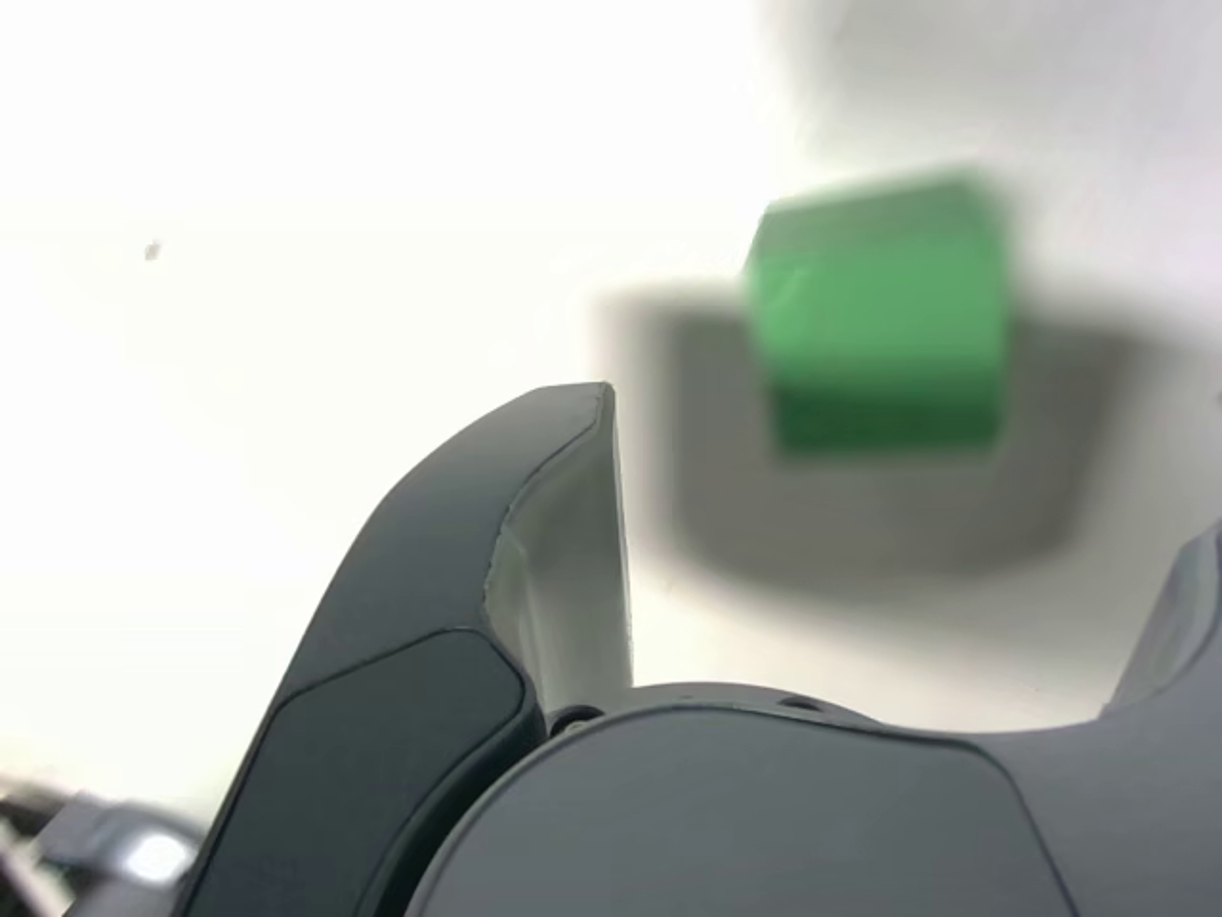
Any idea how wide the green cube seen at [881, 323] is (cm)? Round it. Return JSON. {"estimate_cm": 4}
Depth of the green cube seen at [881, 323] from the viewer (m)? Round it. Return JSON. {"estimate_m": 0.12}
